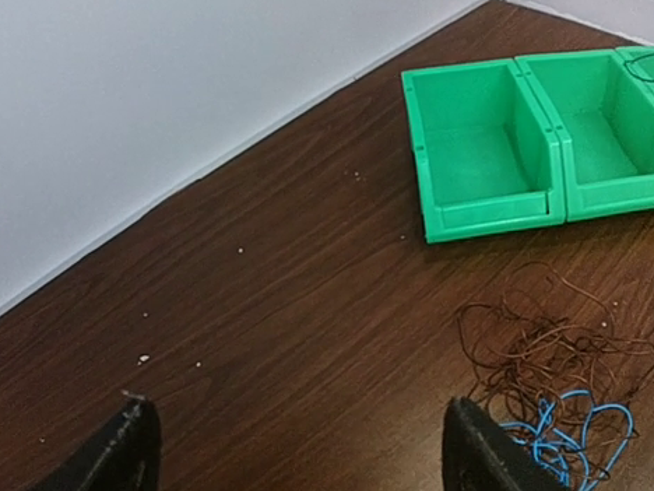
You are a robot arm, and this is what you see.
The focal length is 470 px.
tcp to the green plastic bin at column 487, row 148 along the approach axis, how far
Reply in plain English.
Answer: The axial distance from the jaws to the green plastic bin at column 487, row 148 is 37.3 cm.
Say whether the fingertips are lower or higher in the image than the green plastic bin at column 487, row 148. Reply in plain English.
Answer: In the image, the fingertips appear lower than the green plastic bin at column 487, row 148.
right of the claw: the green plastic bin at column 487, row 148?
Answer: Yes
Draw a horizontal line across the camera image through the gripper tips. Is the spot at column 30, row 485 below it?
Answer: Yes.
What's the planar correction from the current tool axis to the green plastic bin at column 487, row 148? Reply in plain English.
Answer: To line the gripper up with the green plastic bin at column 487, row 148 in its own frame, it should move 19.4 cm right and 7.3 cm down.
